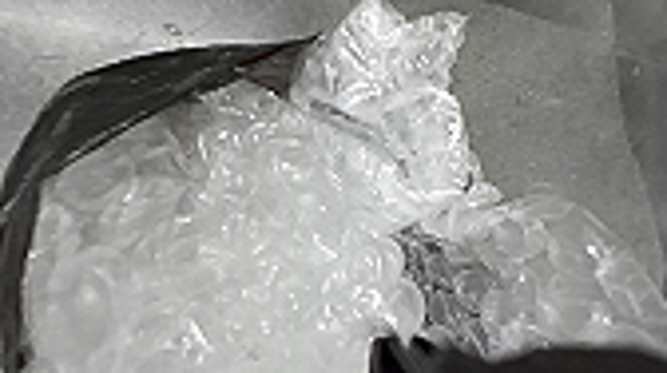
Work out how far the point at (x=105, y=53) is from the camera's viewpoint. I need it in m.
Approximately 0.62 metres.
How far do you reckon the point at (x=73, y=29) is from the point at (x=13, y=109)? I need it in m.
Close to 0.16 metres.
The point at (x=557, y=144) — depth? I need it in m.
Roughly 1.30 metres from the viewpoint.
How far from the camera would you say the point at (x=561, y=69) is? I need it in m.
Its depth is about 1.28 metres.
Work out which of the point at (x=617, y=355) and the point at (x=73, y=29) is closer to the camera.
The point at (x=617, y=355) is closer.
